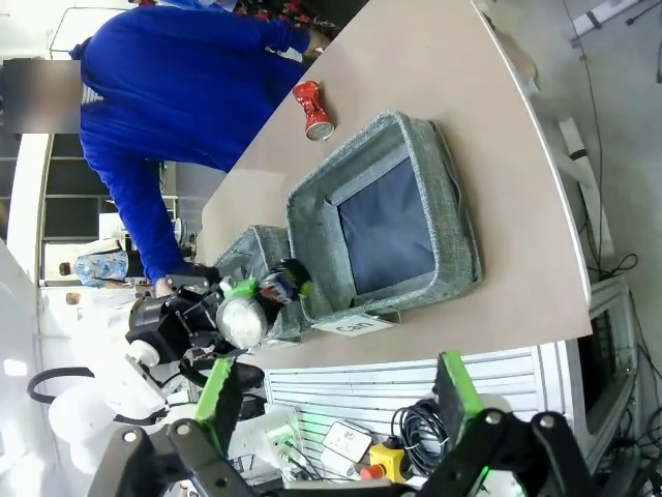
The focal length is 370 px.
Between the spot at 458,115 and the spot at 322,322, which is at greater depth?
spot at 322,322
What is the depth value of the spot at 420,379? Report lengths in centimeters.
67.9
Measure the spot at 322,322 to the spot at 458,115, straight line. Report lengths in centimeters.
35.7
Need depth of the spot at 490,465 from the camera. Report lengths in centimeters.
8.6
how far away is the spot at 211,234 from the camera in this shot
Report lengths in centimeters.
126.5
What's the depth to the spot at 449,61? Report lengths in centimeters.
43.7
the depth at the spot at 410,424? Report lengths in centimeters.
67.2
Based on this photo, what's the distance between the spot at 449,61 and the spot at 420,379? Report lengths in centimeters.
55.4
